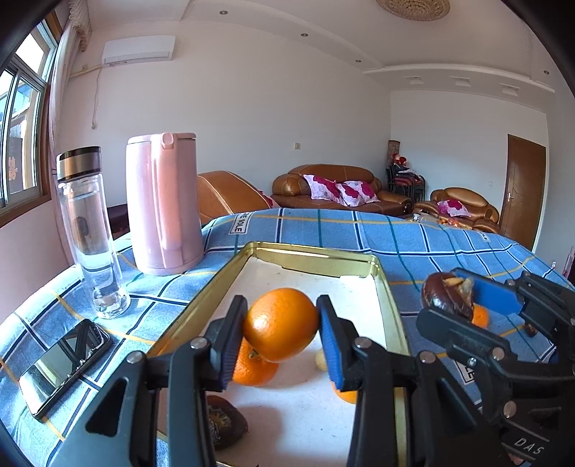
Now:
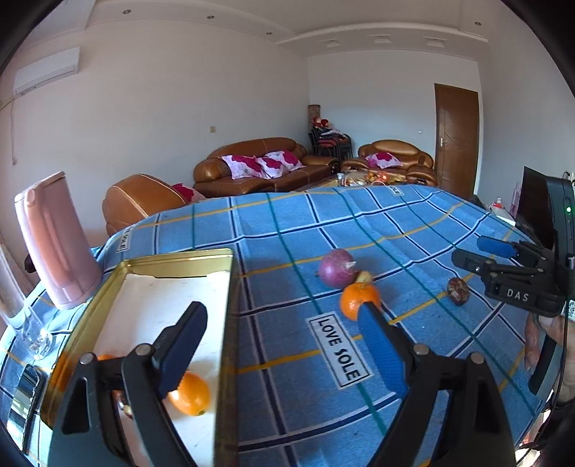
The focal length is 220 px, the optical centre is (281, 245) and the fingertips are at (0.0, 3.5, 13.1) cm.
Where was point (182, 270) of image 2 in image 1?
[313, 266]
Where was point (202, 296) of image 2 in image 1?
[339, 295]
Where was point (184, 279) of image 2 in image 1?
[316, 275]
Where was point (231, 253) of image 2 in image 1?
[373, 260]
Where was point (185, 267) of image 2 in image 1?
[318, 264]
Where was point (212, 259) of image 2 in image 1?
[347, 262]
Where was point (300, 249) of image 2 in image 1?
[417, 271]
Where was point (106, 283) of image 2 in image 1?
[234, 259]
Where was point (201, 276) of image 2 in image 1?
[334, 276]
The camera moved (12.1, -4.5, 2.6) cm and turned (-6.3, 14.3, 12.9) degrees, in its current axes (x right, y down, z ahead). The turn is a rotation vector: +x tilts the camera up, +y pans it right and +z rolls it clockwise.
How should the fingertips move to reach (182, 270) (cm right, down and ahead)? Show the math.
Match in image 1: (313, 266)
Lens distortion: too large to triangulate
Estimated depth ≈ 30.4 cm
Right of the camera ≈ -14.8 cm
Down from the camera ≈ 3.7 cm
Offset = (right, down, depth) - fingertips = (-14.8, 3.7, 30.4) - (0.0, 3.5, 13.1) = (-14.8, 0.2, 17.3) cm
Would closing now pinch that exact spot? no
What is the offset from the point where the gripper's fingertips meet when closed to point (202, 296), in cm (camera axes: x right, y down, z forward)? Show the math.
Match in image 1: (339, 295)
Lens distortion: too large to triangulate
Estimated depth ≈ 27.6 cm
Right of the camera ≈ -10.5 cm
Down from the camera ≈ 6.8 cm
Offset = (right, down, depth) - fingertips = (-10.5, 6.8, 27.6) - (0.0, 3.5, 13.1) = (-10.5, 3.3, 14.5) cm
Would closing now pinch that exact spot? no
